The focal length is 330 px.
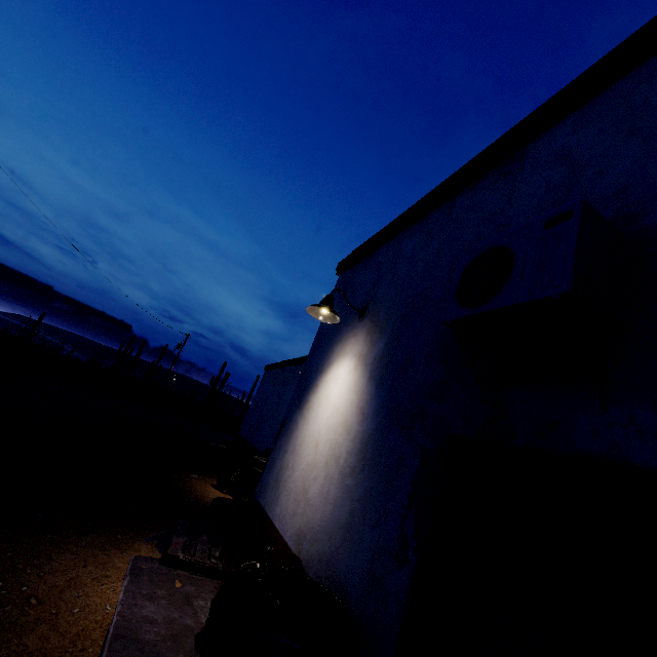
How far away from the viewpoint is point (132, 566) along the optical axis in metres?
3.50

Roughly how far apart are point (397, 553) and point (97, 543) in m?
3.57

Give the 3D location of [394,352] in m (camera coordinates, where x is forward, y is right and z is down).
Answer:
(3.27, 0.66, 0.24)

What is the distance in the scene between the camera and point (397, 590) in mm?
2010

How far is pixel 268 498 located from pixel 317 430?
1.32 m

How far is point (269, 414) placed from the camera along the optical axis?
40.1 feet

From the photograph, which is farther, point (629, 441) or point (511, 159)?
point (511, 159)

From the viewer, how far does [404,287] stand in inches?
145

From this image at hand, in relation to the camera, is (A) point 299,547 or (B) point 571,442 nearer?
(B) point 571,442

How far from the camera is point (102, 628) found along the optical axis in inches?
101

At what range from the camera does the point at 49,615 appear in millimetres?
2521

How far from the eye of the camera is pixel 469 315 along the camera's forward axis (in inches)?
75.0

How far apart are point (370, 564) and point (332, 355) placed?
275 cm

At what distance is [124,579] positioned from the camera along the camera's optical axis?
10.6ft

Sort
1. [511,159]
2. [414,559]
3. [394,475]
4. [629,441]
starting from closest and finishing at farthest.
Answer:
[629,441]
[414,559]
[394,475]
[511,159]

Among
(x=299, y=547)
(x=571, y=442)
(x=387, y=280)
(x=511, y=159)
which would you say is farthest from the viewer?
(x=387, y=280)

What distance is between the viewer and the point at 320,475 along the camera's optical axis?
11.4ft

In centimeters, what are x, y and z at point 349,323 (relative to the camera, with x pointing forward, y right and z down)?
(470, 30, -7)

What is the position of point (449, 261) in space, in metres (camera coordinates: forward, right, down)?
(3.15, 1.16, -0.64)

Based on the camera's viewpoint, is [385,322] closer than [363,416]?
No

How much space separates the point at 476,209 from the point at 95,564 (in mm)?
5142

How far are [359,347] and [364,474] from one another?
62.8 inches

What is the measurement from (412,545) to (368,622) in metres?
0.58
